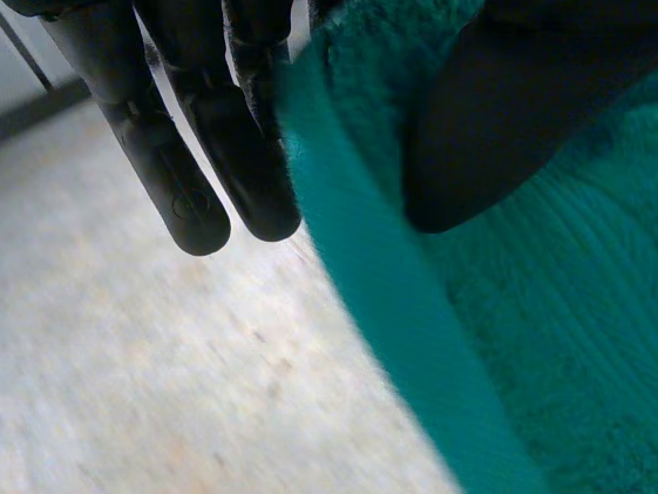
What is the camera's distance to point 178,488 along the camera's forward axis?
0.55 m

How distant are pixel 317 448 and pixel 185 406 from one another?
0.626 feet

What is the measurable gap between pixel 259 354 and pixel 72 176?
0.66 meters

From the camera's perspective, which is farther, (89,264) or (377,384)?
(89,264)

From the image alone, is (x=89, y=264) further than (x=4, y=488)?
Yes

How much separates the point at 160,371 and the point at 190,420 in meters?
0.10

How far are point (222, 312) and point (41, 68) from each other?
33.96 inches

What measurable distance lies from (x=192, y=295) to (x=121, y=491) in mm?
286

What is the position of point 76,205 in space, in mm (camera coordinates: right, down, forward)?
(-515, -84, 930)

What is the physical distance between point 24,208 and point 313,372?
2.464ft

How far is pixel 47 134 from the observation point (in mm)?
1132

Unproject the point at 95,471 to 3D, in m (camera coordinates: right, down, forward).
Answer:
(-0.297, 0.286, 0.579)

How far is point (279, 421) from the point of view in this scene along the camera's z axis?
1.900 ft

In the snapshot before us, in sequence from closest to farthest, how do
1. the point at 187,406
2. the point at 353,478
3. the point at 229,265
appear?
the point at 353,478 < the point at 187,406 < the point at 229,265

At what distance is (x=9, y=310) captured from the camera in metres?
0.78

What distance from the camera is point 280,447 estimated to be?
0.56 m

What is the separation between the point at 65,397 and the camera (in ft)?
2.15

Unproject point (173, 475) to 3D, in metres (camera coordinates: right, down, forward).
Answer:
(-0.191, 0.281, 0.559)

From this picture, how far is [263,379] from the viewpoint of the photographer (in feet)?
2.03

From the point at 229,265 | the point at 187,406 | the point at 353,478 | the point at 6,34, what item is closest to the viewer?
the point at 353,478

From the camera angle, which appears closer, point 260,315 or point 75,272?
point 260,315

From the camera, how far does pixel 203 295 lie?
729 mm

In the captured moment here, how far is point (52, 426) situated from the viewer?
63.0 cm
